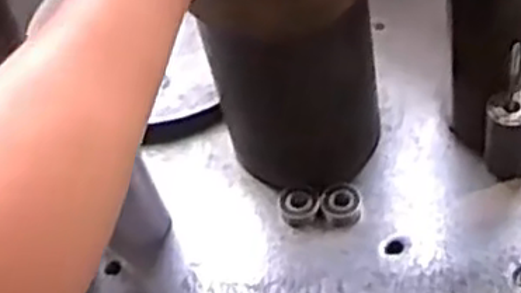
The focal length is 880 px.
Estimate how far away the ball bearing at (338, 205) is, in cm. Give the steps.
Edge pixels: (341, 183), (341, 227)
Physical size ≈ 3.5 cm
Apparent size = 227 - 183 = 44 px
Depth = focal length * physical size / apparent size = 880 * 3.5 / 44 = 70.0 cm
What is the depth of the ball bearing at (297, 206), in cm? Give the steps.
Edge pixels: (279, 207), (320, 207)
Physical size ≈ 3.3 cm
Apparent size = 320 - 279 = 41 px
Depth = focal length * physical size / apparent size = 880 * 3.3 / 41 = 70.8 cm
